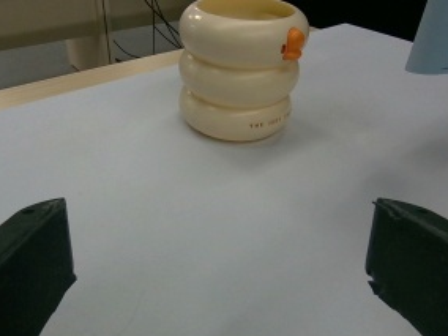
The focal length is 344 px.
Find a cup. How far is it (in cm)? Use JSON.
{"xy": [241, 71], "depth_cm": 26.6}
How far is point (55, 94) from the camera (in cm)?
40.3
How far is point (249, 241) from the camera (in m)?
0.223
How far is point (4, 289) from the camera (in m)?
0.067
